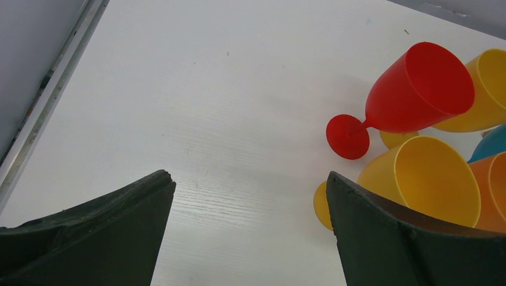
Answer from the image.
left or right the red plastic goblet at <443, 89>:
right
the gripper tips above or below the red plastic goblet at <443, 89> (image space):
below
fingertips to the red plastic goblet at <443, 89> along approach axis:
14.8 cm
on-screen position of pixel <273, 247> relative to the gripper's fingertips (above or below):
below
